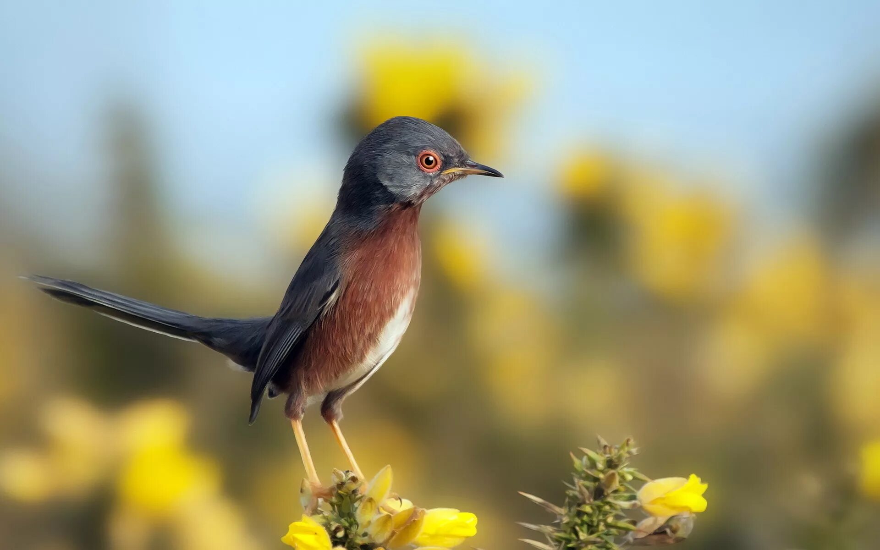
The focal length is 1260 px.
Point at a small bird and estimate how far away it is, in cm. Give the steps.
Position in the image: (327, 285)
Edges: (235, 363), (467, 158)
Span in the image = √((467 − 235)² + (363 − 158)²) = 310 px
True span ≈ 6.4 cm
Depth = focal length × true span / span in the image = 1260 × 6.4 / 310 = 26.0 cm
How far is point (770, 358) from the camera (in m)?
0.37
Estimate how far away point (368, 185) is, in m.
0.26
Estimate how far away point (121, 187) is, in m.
0.35
